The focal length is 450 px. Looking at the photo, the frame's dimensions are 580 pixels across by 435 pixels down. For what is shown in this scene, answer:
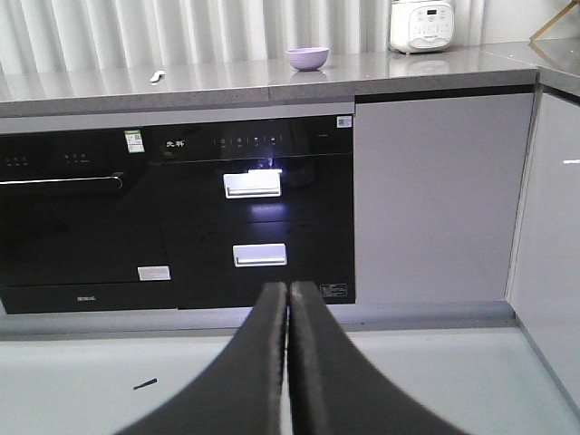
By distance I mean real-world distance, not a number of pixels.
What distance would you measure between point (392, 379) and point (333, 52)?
1.183 metres

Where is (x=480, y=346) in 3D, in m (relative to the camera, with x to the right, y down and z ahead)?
(0.583, 0.440, 1.386)

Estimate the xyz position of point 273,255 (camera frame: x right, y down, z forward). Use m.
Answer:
(-0.051, 0.163, 1.395)

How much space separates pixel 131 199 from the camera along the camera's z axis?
1331 mm

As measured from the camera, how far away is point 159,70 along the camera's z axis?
162.2cm

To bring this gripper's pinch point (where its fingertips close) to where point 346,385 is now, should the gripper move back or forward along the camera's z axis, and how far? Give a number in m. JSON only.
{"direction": "back", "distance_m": 0.049}

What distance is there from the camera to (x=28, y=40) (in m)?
1.813

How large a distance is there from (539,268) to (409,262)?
0.346m

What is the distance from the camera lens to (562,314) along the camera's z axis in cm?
109.7

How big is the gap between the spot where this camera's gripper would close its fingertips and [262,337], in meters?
0.032

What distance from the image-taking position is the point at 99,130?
1249 millimetres

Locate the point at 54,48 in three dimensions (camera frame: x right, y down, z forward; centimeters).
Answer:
(-94.8, -62.3, 183.6)

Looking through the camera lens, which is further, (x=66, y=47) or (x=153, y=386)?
(x=66, y=47)

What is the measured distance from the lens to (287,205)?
1322 millimetres

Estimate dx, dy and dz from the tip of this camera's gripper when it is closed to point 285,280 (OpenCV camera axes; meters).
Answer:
(-0.015, 0.218, 1.312)

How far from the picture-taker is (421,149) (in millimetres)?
1229

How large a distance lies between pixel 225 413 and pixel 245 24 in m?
1.828

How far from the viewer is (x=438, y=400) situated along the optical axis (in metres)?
1.213

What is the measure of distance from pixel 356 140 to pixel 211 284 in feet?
2.132

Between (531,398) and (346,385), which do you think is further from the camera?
(531,398)

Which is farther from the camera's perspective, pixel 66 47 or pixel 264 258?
pixel 66 47

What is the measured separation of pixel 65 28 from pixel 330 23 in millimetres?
1027

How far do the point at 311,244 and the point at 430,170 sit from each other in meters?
0.408

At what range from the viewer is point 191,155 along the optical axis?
126.9 cm

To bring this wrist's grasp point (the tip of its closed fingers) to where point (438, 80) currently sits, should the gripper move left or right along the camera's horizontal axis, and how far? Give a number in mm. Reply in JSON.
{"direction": "right", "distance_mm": 374}

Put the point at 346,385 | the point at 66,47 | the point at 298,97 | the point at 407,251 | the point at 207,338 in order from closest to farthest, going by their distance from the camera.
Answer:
the point at 346,385, the point at 298,97, the point at 407,251, the point at 207,338, the point at 66,47

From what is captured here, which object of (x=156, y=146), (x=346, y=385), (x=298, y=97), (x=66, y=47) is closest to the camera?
(x=346, y=385)
